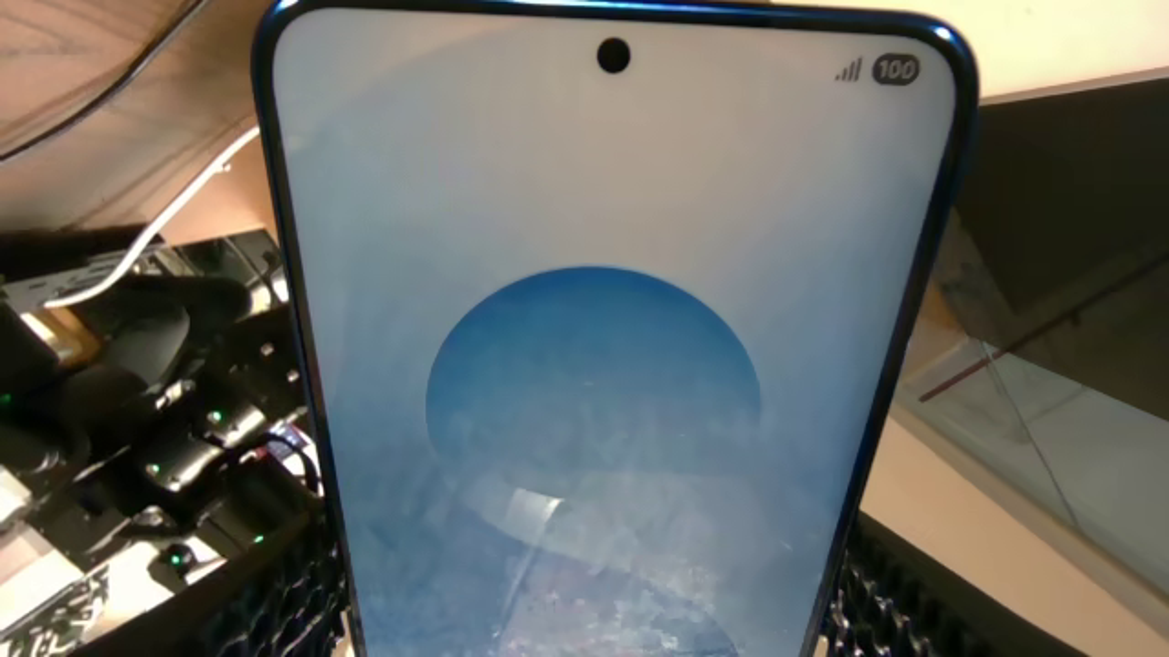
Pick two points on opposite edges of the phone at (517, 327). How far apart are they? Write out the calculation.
Real size ~ 7.8 cm
Edges: (298, 327), (910, 327)
Size in pixels = 910 - 298 = 612 px
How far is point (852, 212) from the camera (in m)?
0.068
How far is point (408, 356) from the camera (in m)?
0.077
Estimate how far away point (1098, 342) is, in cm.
79.0
